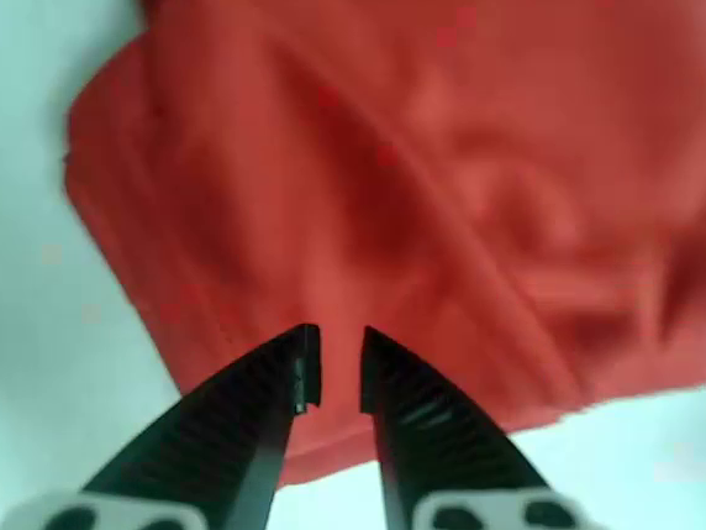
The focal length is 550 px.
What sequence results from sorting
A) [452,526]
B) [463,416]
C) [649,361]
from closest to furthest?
[452,526] < [463,416] < [649,361]

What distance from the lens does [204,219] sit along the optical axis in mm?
145

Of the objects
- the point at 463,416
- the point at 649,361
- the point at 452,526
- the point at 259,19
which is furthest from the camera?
the point at 649,361

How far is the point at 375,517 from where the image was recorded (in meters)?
0.173

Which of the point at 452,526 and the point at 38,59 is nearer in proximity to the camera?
the point at 452,526

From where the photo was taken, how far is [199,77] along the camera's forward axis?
134 millimetres

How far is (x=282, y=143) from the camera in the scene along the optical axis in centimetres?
14.3

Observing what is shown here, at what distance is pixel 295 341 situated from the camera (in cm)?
12.4

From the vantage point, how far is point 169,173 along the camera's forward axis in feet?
0.467

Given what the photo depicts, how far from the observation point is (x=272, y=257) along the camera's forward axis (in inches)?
5.84

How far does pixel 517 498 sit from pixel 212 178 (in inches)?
4.01

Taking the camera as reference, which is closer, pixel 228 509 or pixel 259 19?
pixel 228 509

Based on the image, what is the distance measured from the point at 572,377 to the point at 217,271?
105 millimetres

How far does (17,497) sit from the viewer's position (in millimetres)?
163

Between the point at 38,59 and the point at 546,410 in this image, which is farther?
the point at 546,410

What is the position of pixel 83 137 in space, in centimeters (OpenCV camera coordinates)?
(-6.7, -3.1, 13.8)

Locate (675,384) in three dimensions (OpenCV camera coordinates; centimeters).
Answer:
(9.5, 3.5, 16.5)

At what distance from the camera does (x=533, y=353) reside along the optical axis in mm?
160

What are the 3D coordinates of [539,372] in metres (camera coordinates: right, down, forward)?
(0.054, 0.031, 0.161)

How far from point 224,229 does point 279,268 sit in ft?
0.059

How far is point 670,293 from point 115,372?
0.518ft

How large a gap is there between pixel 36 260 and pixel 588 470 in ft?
0.556
